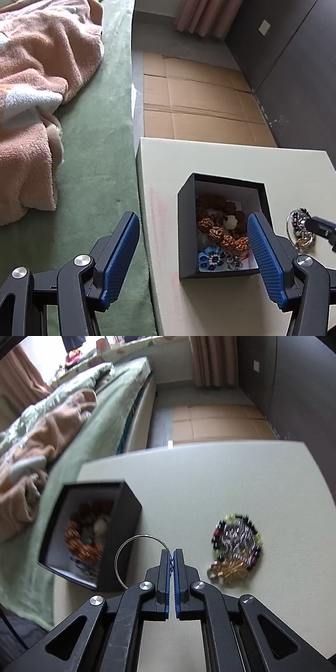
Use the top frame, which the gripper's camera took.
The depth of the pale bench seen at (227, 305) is 0.233 metres.
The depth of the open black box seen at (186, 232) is 0.245 metres.
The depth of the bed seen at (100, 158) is 0.301 metres.
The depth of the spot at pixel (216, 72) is 1.291 metres.
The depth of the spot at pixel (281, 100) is 1.025 metres.
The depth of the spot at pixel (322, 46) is 0.729 metres.
